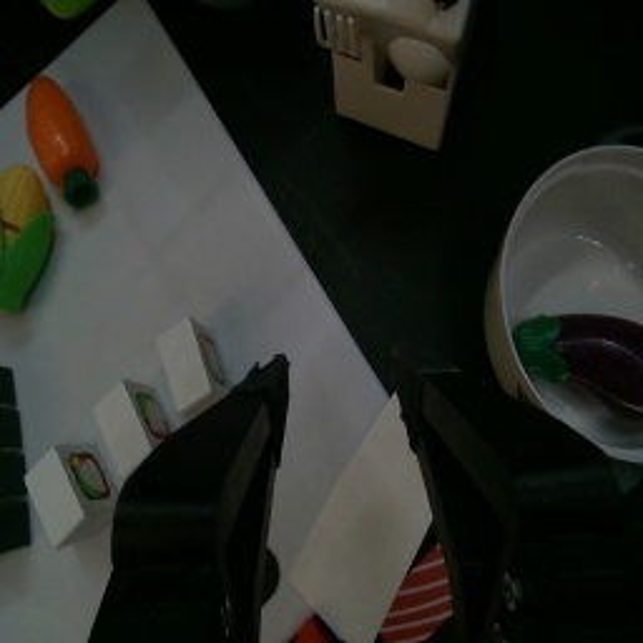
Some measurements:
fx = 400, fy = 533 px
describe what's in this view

A black two-jaw gripper hovers over a dark table and a white surface with toy vegetables and white sushi-like blocks, next to a light pot with a toy eggplant in it and a beige utensil holder.

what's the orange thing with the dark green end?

It's a toy carrot.

depth of the spot at pixel 365,207
Answer in cm.

25.9

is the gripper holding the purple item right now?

No, the purple item is lying in the round pot, away from the gripper jaws.

